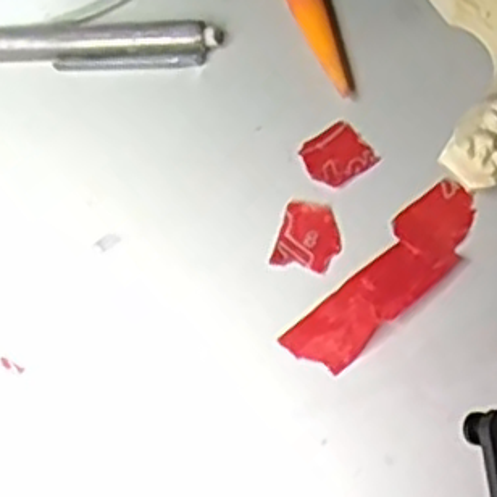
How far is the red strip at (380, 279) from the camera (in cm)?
21.7
